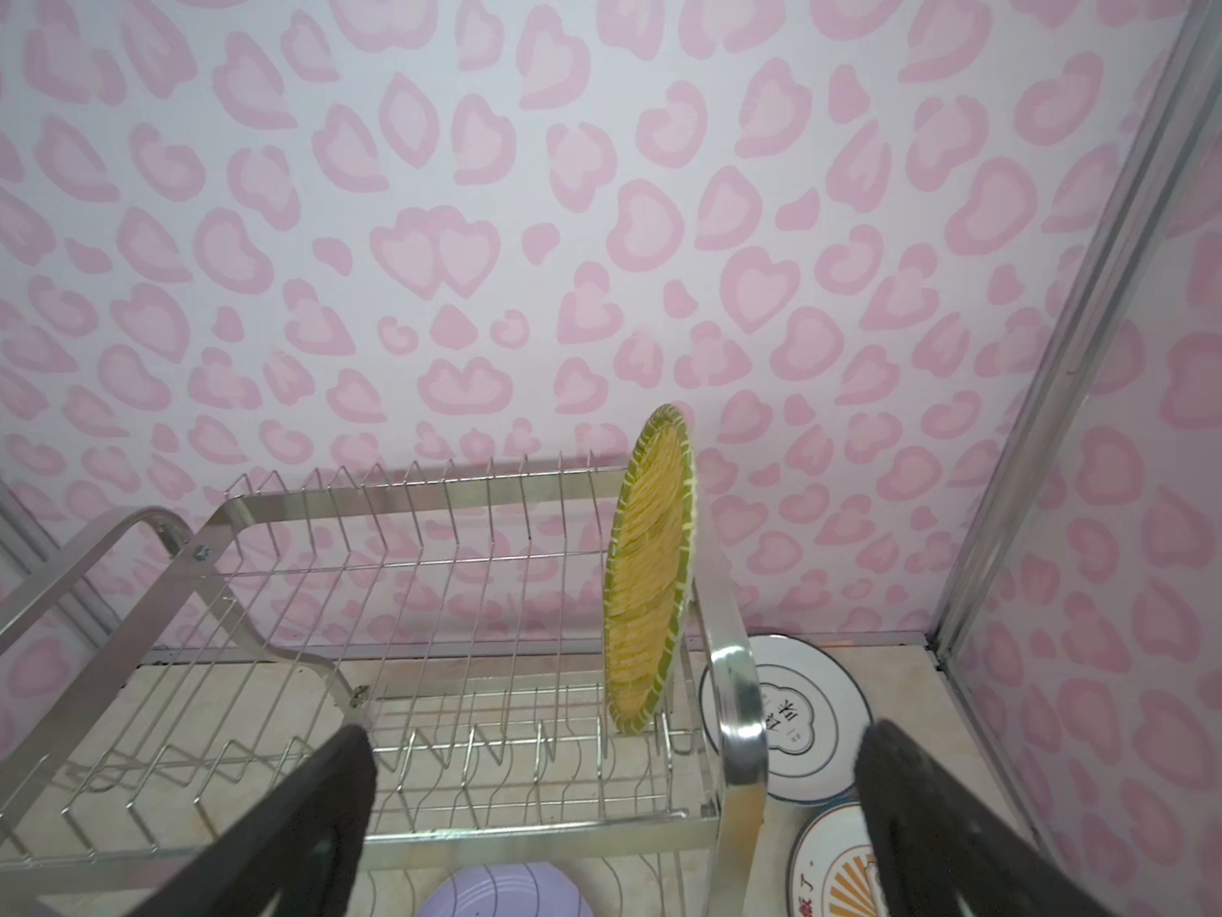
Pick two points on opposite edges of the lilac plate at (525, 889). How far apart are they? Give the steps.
Physical span ~ 13.4 cm
Edges: (437, 889), (577, 889)
Apparent span = 577 - 437 = 140 px
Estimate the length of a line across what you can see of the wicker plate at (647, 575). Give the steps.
Physical span ~ 17.6 cm
Edges: (633, 734), (663, 406)
Apparent span = sqrt((663 - 633)**2 + (734 - 406)**2) = 329 px
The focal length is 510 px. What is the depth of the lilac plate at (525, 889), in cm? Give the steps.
Depth = focal length * physical span / apparent span = 510 * 13.4 / 140 = 48.8 cm
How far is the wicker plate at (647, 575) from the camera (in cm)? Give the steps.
Depth = focal length * physical span / apparent span = 510 * 17.6 / 329 = 27.3 cm
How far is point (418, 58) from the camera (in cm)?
40.8
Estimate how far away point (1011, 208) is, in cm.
44.2
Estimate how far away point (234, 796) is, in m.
0.592
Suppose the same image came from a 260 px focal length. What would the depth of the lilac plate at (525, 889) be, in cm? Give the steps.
Depth = focal length * physical span / apparent span = 260 * 13.4 / 140 = 24.9 cm
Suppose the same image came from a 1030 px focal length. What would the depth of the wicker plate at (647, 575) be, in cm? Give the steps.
Depth = focal length * physical span / apparent span = 1030 * 17.6 / 329 = 55.1 cm
